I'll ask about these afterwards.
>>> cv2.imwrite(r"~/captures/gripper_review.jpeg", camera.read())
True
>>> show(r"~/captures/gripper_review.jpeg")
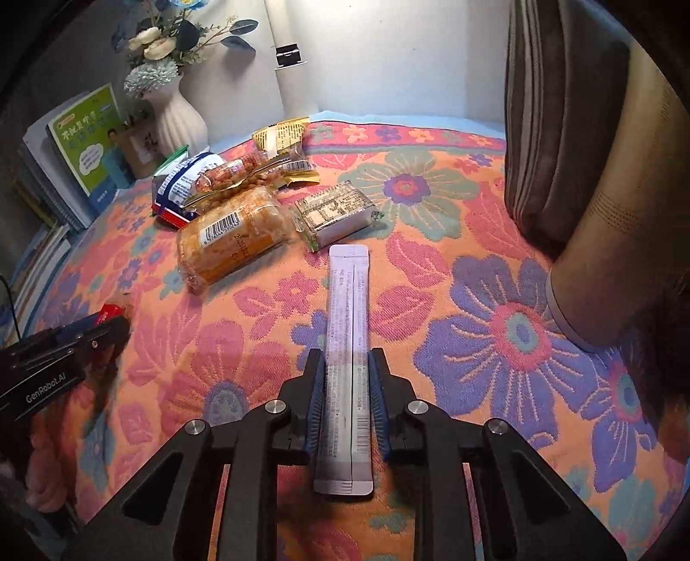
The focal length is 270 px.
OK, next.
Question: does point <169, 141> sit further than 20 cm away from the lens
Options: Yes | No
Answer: Yes

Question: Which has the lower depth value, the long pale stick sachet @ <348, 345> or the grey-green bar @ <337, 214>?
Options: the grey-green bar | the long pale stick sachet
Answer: the long pale stick sachet

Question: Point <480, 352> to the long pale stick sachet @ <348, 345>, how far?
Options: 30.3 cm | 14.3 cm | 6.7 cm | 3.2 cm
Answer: 6.7 cm

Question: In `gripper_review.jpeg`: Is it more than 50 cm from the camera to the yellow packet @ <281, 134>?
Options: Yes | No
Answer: No

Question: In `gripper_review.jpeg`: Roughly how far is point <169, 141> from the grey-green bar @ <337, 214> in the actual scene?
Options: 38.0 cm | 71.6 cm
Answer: 38.0 cm

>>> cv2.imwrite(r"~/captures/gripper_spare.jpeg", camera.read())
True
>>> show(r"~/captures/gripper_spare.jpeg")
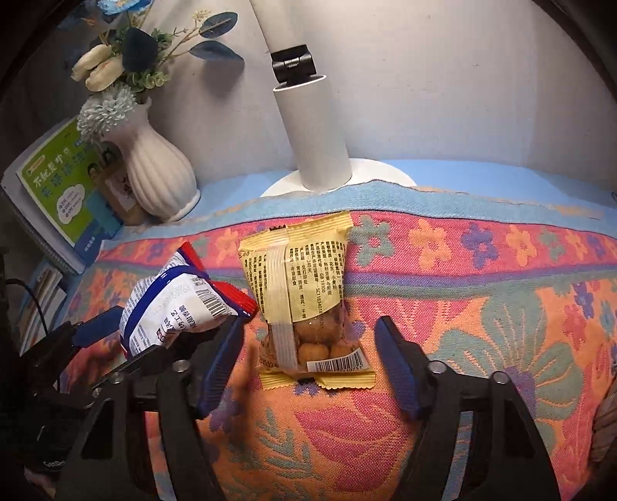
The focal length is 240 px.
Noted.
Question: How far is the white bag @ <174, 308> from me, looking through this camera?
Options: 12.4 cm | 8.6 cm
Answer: 12.4 cm

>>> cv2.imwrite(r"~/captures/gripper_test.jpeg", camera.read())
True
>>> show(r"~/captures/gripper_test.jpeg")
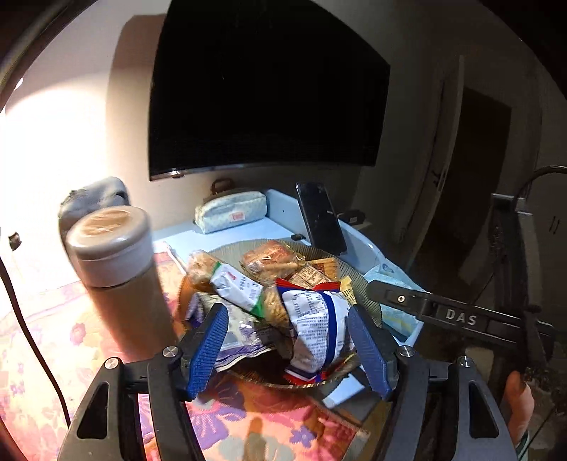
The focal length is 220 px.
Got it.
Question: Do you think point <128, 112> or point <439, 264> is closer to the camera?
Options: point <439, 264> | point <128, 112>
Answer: point <128, 112>

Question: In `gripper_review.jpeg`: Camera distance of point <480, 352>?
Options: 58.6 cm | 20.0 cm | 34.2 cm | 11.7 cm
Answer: 11.7 cm

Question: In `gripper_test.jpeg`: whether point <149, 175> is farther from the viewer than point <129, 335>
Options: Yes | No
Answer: Yes

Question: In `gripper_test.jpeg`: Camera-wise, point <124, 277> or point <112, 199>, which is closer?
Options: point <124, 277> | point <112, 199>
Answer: point <124, 277>

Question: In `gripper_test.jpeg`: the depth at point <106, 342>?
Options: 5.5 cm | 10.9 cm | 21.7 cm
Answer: 21.7 cm

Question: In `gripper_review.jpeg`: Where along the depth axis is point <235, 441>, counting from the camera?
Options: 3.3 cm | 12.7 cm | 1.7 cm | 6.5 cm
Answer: 6.5 cm

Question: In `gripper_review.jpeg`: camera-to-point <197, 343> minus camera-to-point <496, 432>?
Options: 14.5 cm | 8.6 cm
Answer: 8.6 cm

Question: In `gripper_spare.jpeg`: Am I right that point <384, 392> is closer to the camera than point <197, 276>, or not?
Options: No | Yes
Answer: Yes

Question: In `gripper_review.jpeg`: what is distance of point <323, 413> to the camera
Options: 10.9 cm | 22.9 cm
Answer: 10.9 cm

